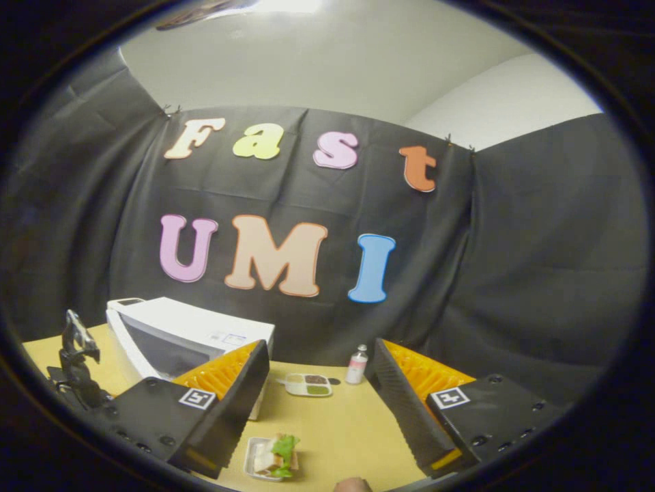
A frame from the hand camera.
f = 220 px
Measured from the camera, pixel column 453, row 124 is 1333 millimetres away.
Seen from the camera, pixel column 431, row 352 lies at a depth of 856 millimetres.
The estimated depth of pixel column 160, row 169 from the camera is 776 millimetres.
